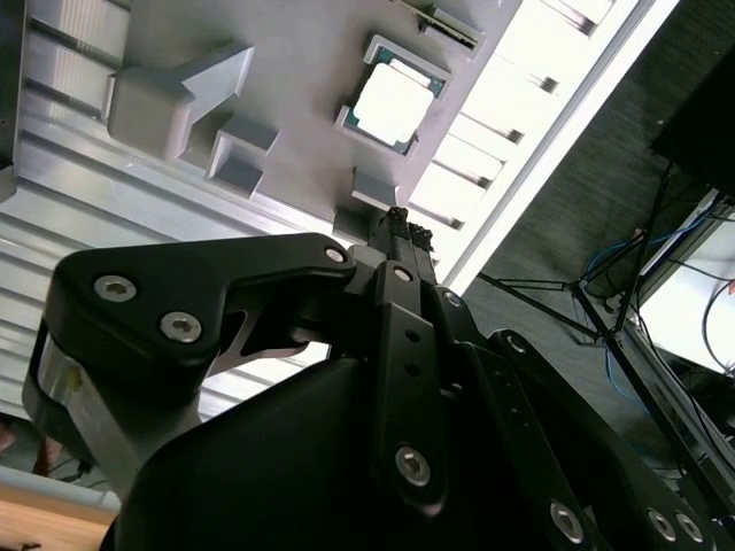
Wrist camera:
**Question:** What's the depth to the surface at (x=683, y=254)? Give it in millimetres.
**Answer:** 1178 millimetres

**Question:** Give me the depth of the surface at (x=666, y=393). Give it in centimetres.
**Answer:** 105.7 centimetres

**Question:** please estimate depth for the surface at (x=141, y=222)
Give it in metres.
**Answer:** 0.370 metres

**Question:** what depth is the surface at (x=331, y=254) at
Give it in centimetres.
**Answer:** 11.5 centimetres

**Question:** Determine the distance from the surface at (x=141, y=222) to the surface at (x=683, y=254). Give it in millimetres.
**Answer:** 1296 millimetres

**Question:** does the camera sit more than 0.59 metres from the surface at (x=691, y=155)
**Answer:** yes

